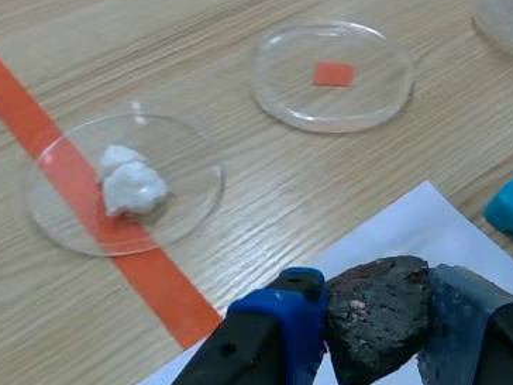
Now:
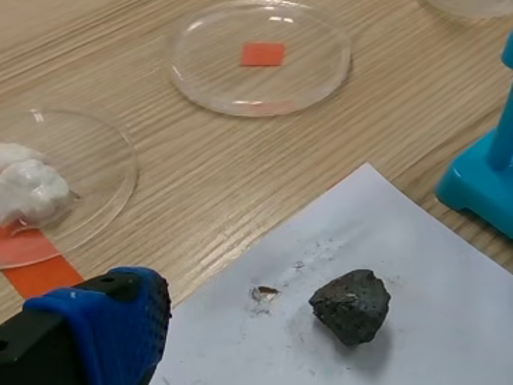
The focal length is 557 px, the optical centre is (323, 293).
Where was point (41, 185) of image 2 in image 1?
[146, 186]
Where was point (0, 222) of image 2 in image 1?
[109, 215]
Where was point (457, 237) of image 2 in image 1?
[503, 253]
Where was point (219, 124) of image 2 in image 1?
[294, 137]
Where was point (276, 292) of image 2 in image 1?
hidden
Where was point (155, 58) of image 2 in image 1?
[237, 71]
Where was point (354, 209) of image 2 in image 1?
[412, 224]
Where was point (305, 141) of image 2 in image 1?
[370, 158]
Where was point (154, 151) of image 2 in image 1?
[237, 158]
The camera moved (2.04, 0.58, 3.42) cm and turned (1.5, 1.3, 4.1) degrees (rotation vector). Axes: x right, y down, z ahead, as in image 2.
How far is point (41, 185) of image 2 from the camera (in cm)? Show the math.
Match in image 1: (146, 186)
Lens distortion: small
Without the rotation = (146, 186) rotated by (-1.5, -1.3, -4.1) degrees = (126, 214)
Parallax in x = 126 - 41 = 85 px
Pixels from centre = 126 - 323 = -197 px
Depth = (focal length * move right - pixels from centre * move ahead) / parallax = (557 * 2.04 - (-197) * 3.42) / 85 = (1136.28 - (-673.74)) / 85 = 1810.02 / 85 = 21.3 cm
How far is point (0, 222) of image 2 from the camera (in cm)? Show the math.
Match in image 1: (109, 215)
Lens distortion: small
Without the rotation = (109, 215) rotated by (-1.5, -1.3, -4.1) degrees = (90, 245)
Parallax in x = 90 - 0 = 90 px
Pixels from centre = 90 - 323 = -233 px
Depth = (focal length * move right - pixels from centre * move ahead) / parallax = (557 * 2.04 - (-233) * 3.42) / 90 = (1136.28 - (-796.86)) / 90 = 1933.14 / 90 = 21.5 cm
